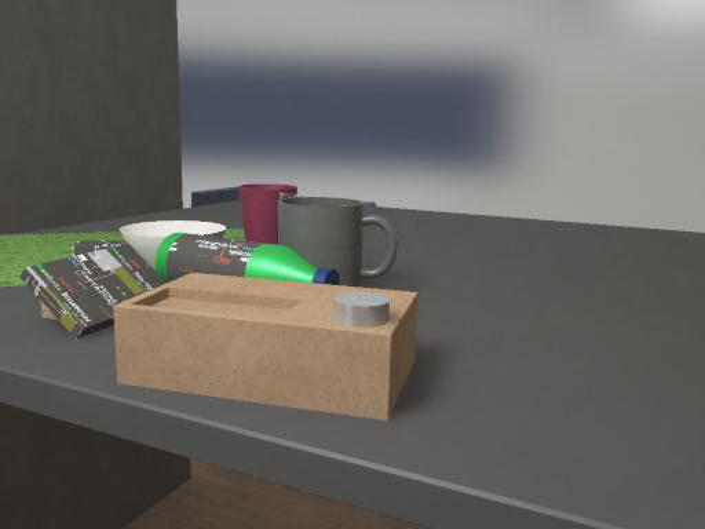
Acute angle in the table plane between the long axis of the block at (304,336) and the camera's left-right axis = 14°
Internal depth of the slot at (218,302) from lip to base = 8 millimetres
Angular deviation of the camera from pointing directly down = 78°
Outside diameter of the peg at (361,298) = 35 millimetres
